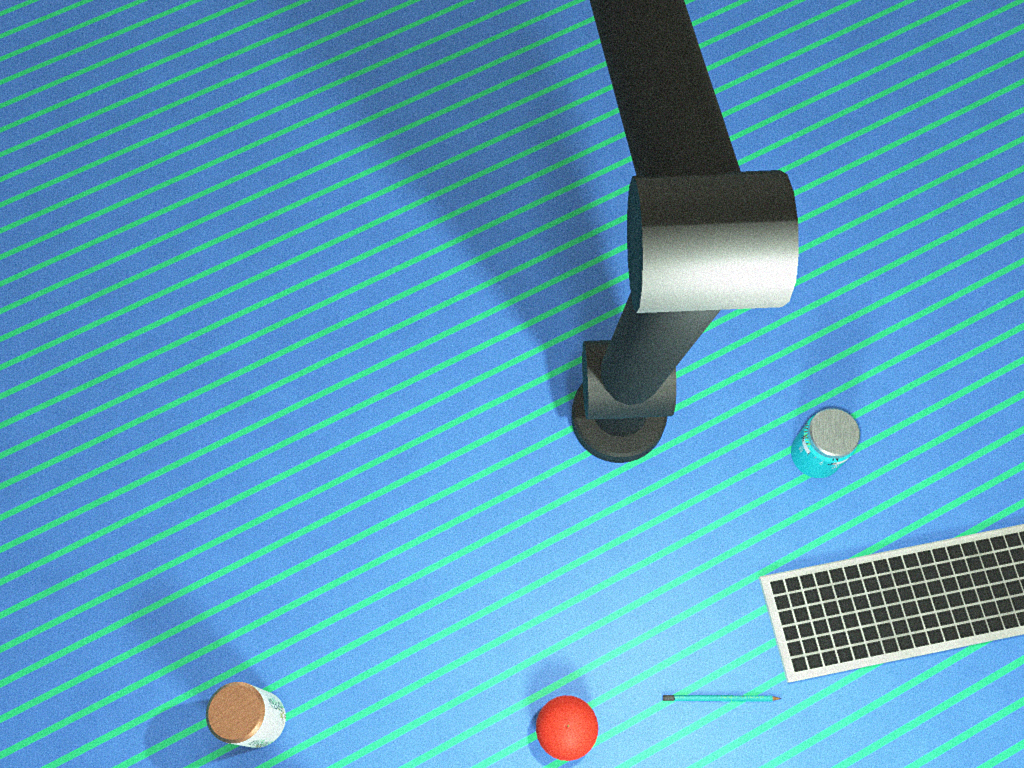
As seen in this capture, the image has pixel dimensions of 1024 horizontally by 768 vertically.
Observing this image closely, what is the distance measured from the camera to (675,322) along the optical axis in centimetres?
87.3

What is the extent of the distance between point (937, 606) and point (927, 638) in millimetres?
42

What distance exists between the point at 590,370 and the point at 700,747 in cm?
47.1

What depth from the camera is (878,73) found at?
1.66 metres

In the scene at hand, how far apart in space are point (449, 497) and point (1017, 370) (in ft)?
2.54

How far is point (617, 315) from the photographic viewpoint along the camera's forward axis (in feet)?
5.02

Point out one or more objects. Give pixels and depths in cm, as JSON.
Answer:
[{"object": "jar", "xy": [825, 443], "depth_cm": 136.0}, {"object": "can", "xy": [245, 715], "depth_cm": 123.5}]

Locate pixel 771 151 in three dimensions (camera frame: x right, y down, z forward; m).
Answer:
(0.375, -0.336, 1.616)

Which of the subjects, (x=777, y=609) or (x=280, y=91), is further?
(x=280, y=91)

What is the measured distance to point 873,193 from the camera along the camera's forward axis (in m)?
1.59

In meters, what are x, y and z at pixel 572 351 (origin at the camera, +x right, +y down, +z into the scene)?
(0.082, -0.044, 1.512)

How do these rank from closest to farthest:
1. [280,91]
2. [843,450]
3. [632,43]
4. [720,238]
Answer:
[720,238] → [632,43] → [843,450] → [280,91]

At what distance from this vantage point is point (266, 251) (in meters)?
1.57

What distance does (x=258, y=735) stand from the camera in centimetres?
125.0

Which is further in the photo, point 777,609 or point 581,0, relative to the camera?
point 581,0

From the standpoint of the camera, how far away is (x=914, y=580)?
4.537 feet

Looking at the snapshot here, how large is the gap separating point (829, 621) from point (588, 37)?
0.92 metres

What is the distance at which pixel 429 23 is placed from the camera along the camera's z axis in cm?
170.0
